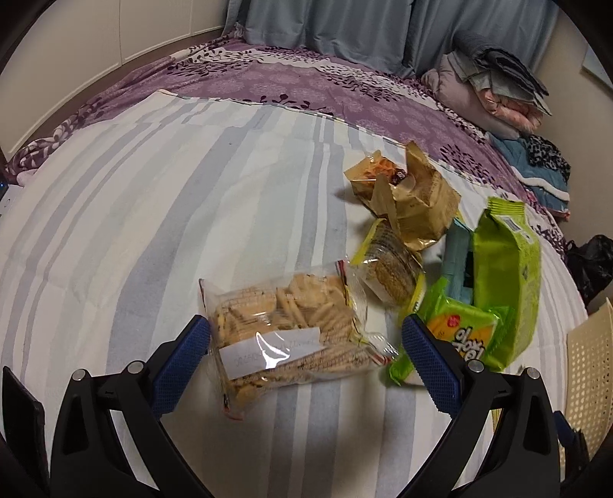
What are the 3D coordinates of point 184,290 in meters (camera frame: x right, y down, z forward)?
(-0.080, 0.027, 0.142)

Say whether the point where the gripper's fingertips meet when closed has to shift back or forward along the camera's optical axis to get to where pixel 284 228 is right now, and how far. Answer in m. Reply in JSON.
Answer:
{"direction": "forward", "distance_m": 0.058}

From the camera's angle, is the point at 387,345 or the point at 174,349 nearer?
the point at 174,349

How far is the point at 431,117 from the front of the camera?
2.337ft

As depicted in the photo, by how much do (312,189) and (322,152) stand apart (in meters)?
0.084

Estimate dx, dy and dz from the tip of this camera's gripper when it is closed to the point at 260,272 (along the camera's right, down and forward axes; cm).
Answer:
(-3.0, -2.0, 3.1)

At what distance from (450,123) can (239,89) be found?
846 millimetres

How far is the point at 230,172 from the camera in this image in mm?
221

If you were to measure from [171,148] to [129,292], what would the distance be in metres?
0.192

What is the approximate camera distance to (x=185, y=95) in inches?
16.91

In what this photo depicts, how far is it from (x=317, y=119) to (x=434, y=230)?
40.0cm

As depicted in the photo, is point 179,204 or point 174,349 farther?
point 179,204

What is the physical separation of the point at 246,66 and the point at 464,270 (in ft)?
2.840

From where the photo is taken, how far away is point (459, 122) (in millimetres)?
788

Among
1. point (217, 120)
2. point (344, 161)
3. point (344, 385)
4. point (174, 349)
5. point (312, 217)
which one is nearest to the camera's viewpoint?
point (174, 349)

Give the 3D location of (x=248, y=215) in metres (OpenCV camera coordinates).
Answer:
(-0.046, -0.030, 0.190)

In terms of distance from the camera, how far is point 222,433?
0.100 metres

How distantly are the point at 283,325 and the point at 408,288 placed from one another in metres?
0.093

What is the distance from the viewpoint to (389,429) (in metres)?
0.116

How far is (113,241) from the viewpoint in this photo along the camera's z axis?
0.489ft

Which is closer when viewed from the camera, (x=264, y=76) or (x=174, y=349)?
(x=174, y=349)

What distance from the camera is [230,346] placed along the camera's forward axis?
10.1cm

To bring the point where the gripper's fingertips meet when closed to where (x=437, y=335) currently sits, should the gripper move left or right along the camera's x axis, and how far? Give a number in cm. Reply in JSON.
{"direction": "right", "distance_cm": 7.9}

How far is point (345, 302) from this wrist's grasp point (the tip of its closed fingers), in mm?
26

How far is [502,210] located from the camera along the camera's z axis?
0.121 meters

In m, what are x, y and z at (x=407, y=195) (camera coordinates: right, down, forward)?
(0.076, -0.041, 0.158)

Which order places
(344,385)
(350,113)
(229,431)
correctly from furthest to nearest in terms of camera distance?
(350,113) > (344,385) > (229,431)
